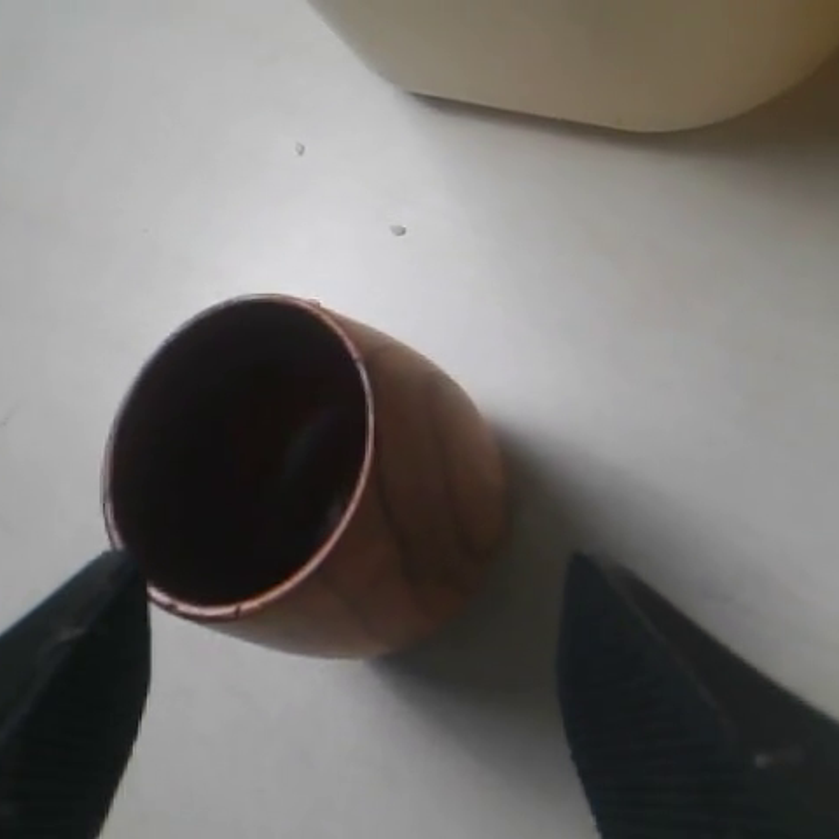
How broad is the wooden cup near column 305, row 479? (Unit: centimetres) 8.8
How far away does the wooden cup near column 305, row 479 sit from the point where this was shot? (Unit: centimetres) 23.5
